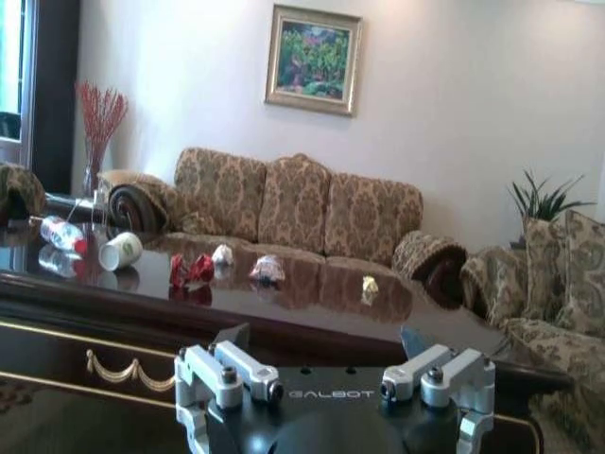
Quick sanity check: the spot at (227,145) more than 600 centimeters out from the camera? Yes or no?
no

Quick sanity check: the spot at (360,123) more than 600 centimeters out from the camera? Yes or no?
no

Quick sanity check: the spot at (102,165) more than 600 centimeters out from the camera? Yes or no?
no

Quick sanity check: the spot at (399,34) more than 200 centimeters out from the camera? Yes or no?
yes

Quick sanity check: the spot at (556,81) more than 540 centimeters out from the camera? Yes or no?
no

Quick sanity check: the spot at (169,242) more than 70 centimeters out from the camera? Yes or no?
yes

